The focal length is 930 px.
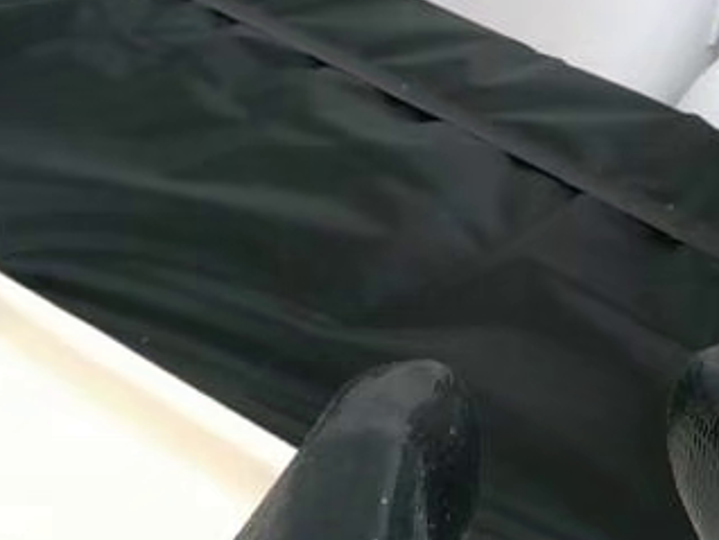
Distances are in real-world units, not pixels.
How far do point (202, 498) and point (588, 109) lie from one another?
325mm

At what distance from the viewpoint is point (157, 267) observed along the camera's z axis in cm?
34.8

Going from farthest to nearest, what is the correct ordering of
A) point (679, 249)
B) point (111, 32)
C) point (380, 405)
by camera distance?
point (111, 32) > point (679, 249) > point (380, 405)

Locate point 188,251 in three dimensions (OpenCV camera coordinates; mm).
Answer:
(-63, -6, 358)

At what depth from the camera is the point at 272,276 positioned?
34.9 cm

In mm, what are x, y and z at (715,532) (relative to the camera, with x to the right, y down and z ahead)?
(35, 26, 83)

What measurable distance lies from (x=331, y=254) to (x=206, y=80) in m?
0.161

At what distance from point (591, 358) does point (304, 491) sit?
270 mm

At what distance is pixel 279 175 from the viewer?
409 millimetres

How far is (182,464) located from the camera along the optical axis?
0.830 ft

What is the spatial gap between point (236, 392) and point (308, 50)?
0.882 ft

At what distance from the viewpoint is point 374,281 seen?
35.2 cm

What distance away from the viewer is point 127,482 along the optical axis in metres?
0.245

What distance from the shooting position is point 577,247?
0.383 m

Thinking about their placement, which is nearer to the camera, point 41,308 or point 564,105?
point 41,308

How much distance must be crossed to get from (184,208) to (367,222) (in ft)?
0.242

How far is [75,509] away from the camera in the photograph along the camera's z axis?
9.36 inches

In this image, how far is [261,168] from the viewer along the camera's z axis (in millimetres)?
414

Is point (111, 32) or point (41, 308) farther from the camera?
point (111, 32)

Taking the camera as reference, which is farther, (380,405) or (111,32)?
(111,32)

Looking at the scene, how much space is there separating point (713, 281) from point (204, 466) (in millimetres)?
232

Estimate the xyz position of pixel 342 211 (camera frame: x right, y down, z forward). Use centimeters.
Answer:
(-0.6, -2.5, 39.1)

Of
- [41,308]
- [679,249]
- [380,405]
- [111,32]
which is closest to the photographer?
[380,405]
